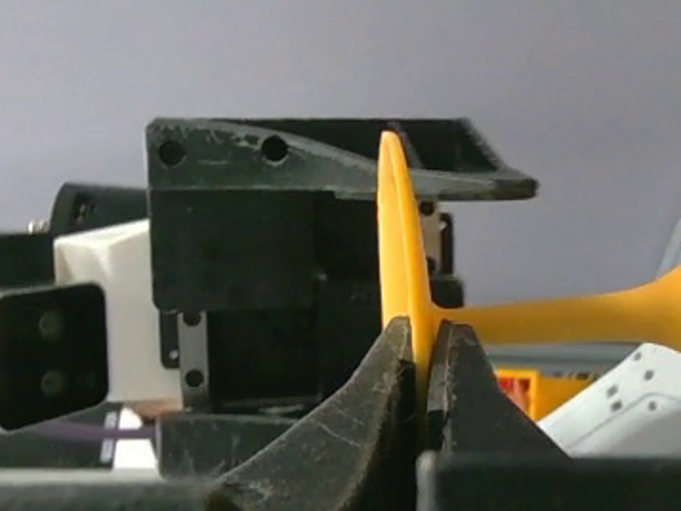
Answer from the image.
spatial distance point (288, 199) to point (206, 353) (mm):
57
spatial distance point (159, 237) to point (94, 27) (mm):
444
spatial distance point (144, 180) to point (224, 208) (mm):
491
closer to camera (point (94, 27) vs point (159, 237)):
point (159, 237)
